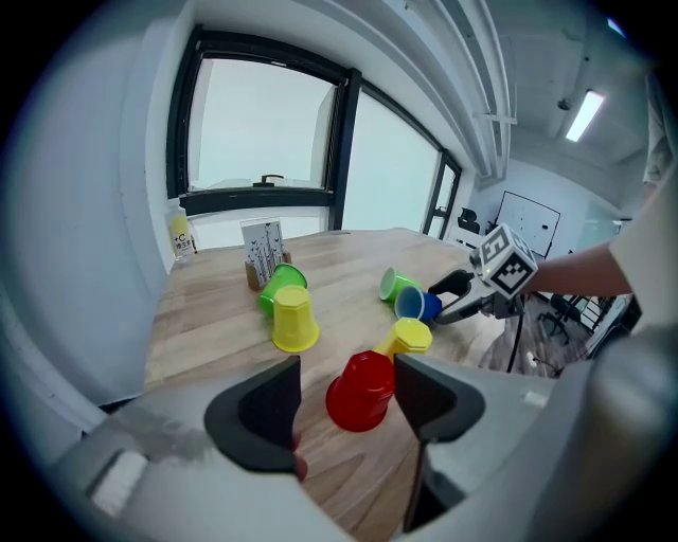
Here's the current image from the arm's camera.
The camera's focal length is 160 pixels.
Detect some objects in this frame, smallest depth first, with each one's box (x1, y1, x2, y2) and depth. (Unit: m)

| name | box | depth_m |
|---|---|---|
| red cup | [325, 350, 394, 432] | 0.115 |
| yellow cup | [374, 318, 432, 363] | 0.166 |
| yellow cup | [272, 285, 319, 353] | 0.201 |
| green cup | [258, 264, 307, 317] | 0.275 |
| green cup | [379, 267, 422, 303] | 0.317 |
| white patterned card | [240, 218, 284, 287] | 0.319 |
| black office chair | [458, 207, 480, 234] | 2.050 |

